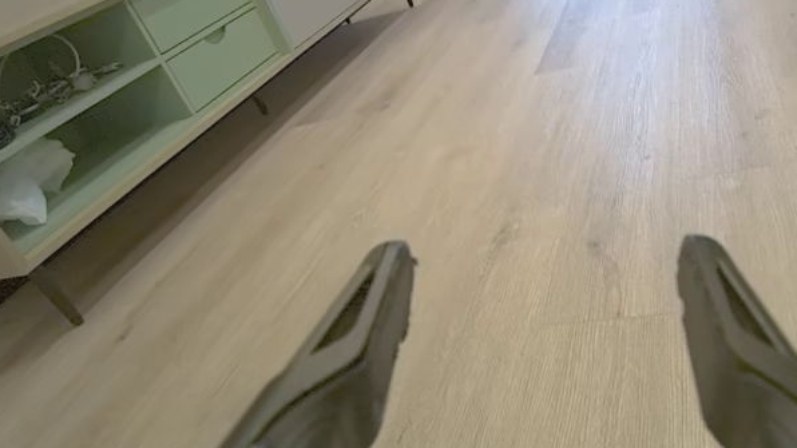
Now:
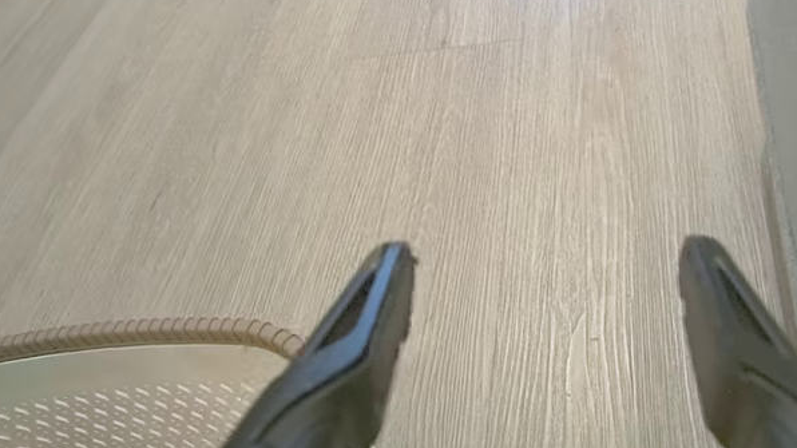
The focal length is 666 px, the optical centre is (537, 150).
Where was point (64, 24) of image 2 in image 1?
[320, 292]
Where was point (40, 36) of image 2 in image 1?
[302, 301]
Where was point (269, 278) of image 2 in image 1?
out of view
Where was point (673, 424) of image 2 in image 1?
out of view
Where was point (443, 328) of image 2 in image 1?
out of view
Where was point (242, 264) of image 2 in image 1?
out of view
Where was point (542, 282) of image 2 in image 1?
out of view
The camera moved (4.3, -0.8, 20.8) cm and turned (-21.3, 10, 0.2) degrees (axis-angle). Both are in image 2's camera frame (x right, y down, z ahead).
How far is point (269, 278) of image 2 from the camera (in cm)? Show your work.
Match in image 1: out of view, so can't triangulate
Estimated depth: about 50.6 cm
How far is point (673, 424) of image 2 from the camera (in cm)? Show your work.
Match in image 1: out of view, so can't triangulate
Estimated depth: about 38.4 cm
